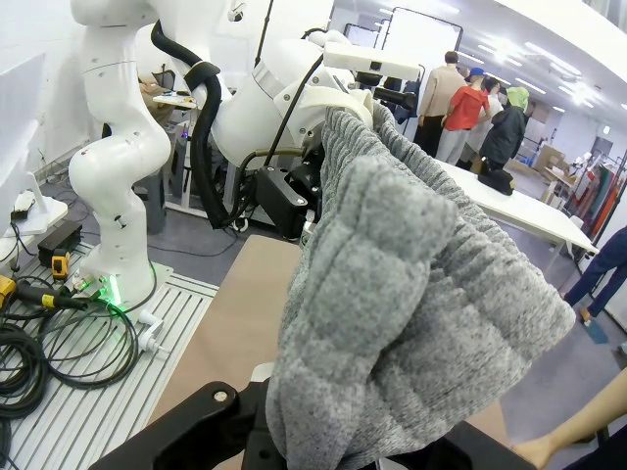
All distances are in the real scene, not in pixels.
The Euclidean distance from the spot at pixel (x=94, y=32) to the spot at pixel (x=559, y=356) measures 2.9 m.
The spot at pixel (x=94, y=32) appears at a camera distance of 0.5 m.
The photo places the spot at pixel (x=537, y=14) at a depth of 2.7 m.
Comparing the spot at pixel (x=470, y=134) and the spot at pixel (x=588, y=397), the more distant object is the spot at pixel (x=470, y=134).
From the viewpoint of this photo, the spot at pixel (x=126, y=333) is 0.7 m away.
